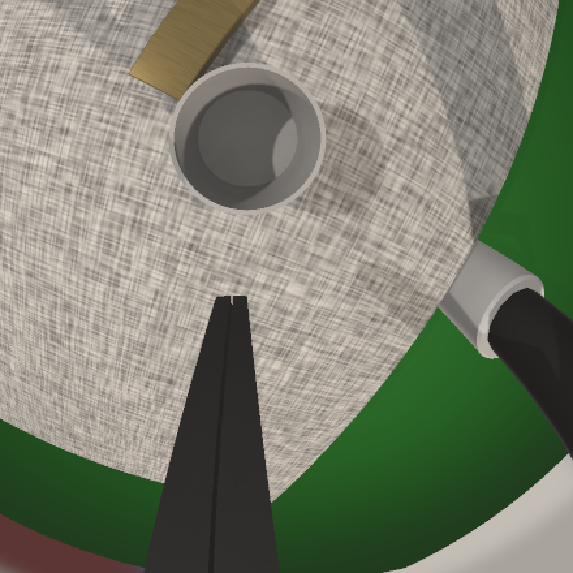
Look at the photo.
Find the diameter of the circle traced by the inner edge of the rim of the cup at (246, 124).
59 millimetres.
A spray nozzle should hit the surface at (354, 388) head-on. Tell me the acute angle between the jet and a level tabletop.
90°.
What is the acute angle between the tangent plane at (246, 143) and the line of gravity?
90°.
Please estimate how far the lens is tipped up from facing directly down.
28°.
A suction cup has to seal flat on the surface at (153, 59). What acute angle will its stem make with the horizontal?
90°.
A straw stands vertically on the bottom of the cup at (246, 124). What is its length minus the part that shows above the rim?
58 millimetres.
